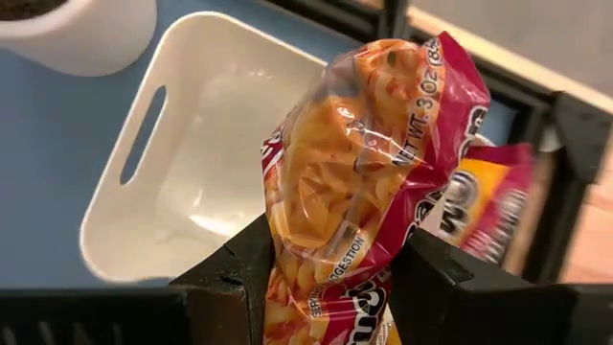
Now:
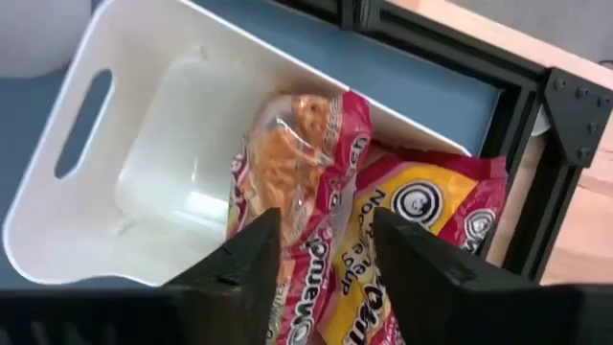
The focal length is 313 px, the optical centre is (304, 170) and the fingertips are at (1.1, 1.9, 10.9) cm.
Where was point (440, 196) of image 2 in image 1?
[476, 183]
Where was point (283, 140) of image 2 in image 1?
[339, 120]
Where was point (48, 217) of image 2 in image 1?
[110, 219]
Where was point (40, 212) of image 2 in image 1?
[106, 214]
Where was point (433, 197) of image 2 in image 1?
[471, 185]
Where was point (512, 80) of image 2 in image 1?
[524, 101]
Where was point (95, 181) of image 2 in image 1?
[144, 191]
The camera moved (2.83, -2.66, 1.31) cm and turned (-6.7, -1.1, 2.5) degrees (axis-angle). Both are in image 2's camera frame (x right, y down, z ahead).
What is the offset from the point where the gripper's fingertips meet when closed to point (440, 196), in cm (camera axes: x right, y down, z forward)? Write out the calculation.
Match in image 1: (476, 183)
Lens distortion: small
Corrected for the turn = (476, 183) rotated by (6.7, 1.1, -2.5) degrees = (484, 139)
Shift in y = 139 - 196 = -57 px
Pixels from centre = 139 - 170 = -31 px
Depth = (focal length · move down - pixels from centre · move ahead) / shift = (313 · (-2.66) - (-31) · 1.31) / (-57) = (-832.58 - (-40.61)) / (-57) = -791.97 / (-57) = 13.9 cm
Right of the camera = (x - centre x) · depth / focal length = (440 - 304) · 13.9 / 313 = 6.0 cm
Down from the camera = (y - centre y) · depth / focal length = (196 - 170) · 13.9 / 313 = 1.2 cm
Offset = (right, down, depth) - fingertips = (6.0, 1.2, 13.9) - (1.1, 1.9, 10.9) = (4.9, -0.7, 3.0) cm
Is that point where the fingertips would close? no
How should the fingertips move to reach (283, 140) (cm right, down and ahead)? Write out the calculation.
Match in image 1: (339, 120)
Lens distortion: small
Corrected for the turn = (339, 120) rotated by (6.7, 1.1, -2.5) degrees = (343, 80)
Shift in x = 343 - 283 = 60 px
Pixels from centre = 343 - 304 = 39 px
Depth = (focal length · move right - pixels from centre · move ahead) / shift = (313 · 2.83 - 39 · 1.31) / 60 = (885.79 - 51.09) / 60 = 834.7 / 60 = 13.9 cm
Right of the camera = (x - centre x) · depth / focal length = (283 - 304) · 13.9 / 313 = -0.9 cm
Down from the camera = (y - centre y) · depth / focal length = (140 - 170) · 13.9 / 313 = -1.3 cm
Offset = (right, down, depth) - fingertips = (-0.9, -1.3, 13.9) - (1.1, 1.9, 10.9) = (-2.0, -3.2, 3.0) cm
Is that point where the fingertips would close? no
